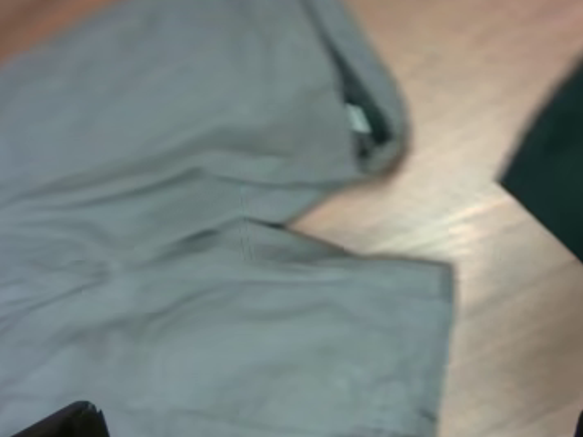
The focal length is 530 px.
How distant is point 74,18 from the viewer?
556 mm

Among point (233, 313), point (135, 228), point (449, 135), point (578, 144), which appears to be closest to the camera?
point (578, 144)

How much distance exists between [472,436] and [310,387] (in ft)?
0.446

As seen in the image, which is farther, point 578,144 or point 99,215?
point 99,215

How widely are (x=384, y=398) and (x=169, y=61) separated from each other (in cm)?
35.9

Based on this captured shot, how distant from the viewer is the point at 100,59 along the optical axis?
541mm

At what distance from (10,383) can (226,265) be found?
271 millimetres

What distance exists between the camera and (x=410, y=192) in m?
0.424

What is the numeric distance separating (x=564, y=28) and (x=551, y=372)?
260mm

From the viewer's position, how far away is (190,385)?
48.4 cm

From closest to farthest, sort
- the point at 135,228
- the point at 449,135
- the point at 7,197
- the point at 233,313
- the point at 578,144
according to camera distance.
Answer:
1. the point at 578,144
2. the point at 449,135
3. the point at 233,313
4. the point at 135,228
5. the point at 7,197

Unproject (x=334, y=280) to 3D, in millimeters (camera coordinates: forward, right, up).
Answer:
(442, 37, -52)

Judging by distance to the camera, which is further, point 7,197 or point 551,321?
point 7,197

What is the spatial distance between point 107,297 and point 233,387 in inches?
6.04

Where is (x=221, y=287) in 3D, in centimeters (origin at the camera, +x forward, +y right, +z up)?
(47.9, -6.1, -6.1)

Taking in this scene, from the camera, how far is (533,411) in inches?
14.92

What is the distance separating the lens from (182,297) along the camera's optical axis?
49.2 cm

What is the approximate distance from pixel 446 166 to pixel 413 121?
0.045m

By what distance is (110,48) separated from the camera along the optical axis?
0.538 meters

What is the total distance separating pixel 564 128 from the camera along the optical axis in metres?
0.377

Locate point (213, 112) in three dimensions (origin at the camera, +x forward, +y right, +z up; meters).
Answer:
(0.493, -0.069, 0.096)

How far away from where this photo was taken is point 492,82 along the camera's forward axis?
1.332 feet
